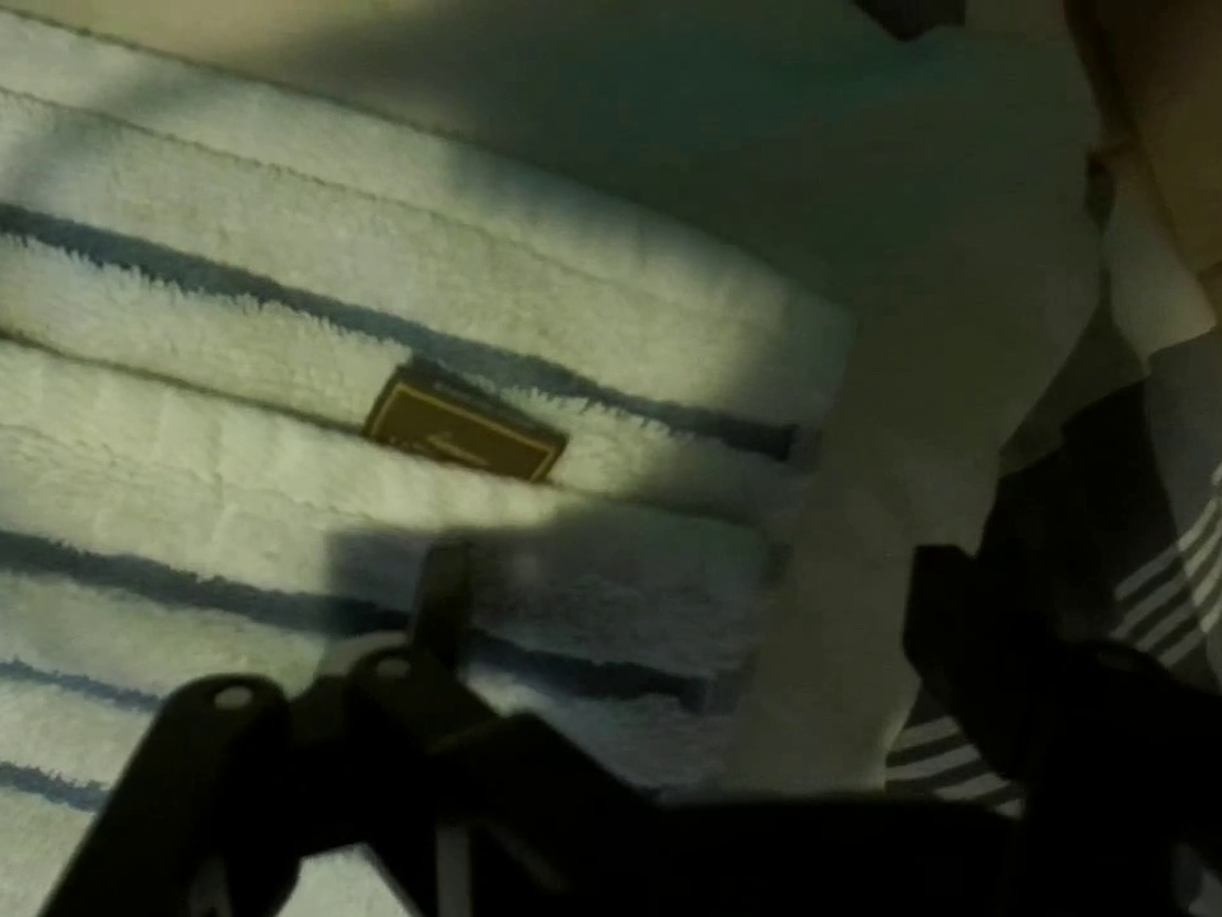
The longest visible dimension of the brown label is 3.2cm.
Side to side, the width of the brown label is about 1.3cm.
